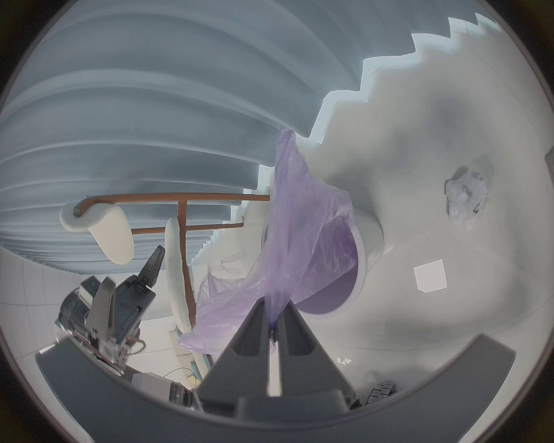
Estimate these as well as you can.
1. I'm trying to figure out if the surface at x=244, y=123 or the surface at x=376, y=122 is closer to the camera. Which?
The nearer one is the surface at x=376, y=122.
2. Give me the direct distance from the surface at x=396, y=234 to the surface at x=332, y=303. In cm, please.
roughly 25 cm
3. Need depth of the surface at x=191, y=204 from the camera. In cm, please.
The depth is 73 cm.
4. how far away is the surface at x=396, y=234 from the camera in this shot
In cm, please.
Its depth is about 31 cm.
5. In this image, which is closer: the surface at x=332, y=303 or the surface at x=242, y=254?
The surface at x=332, y=303 is closest.
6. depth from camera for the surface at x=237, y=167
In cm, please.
The camera is 64 cm from the surface at x=237, y=167.
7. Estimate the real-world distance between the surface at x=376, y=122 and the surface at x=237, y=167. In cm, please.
Approximately 56 cm.
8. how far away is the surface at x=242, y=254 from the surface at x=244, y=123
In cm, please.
My estimate is 73 cm.
